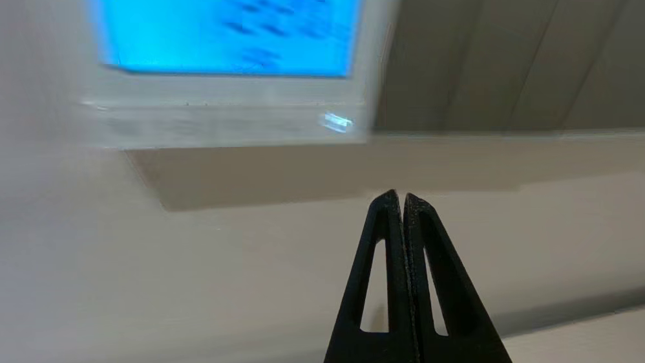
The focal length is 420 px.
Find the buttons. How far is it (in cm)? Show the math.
Position in the image: (337, 122)
Opposite edges: (321, 118), (351, 128)
Span in pixels = sqrt((351 - 321)^2 + (128 - 118)^2) = 32 px
Real span ≈ 1.1 cm
Depth = focal length * real span / span in pixels = 420 * 1.1 / 32 = 14.4 cm
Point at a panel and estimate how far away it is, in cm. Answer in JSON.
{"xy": [224, 91], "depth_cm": 12.8}
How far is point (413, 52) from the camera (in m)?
0.139
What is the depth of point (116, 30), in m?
0.108
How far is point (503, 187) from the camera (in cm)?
22.7
